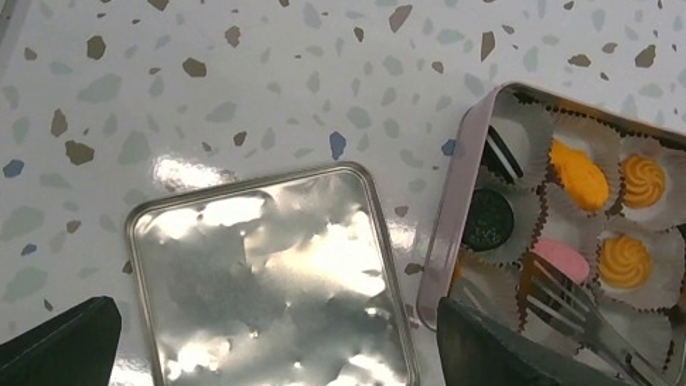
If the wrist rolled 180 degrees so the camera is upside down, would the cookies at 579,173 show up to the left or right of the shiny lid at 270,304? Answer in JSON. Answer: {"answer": "left"}
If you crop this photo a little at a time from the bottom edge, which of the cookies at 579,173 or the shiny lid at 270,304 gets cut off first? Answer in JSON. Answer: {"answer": "the shiny lid"}
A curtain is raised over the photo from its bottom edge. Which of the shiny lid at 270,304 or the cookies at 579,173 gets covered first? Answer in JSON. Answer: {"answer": "the shiny lid"}
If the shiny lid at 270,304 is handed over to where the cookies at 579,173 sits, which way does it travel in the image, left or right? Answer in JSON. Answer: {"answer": "right"}
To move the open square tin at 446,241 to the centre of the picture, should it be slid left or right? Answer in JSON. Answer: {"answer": "left"}
